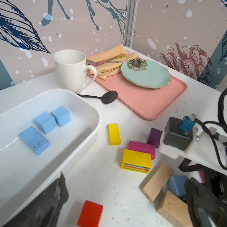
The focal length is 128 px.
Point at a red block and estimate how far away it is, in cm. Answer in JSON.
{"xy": [89, 214], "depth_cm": 18.7}
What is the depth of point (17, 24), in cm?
35.7
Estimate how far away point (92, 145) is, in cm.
28.1
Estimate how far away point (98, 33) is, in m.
0.580
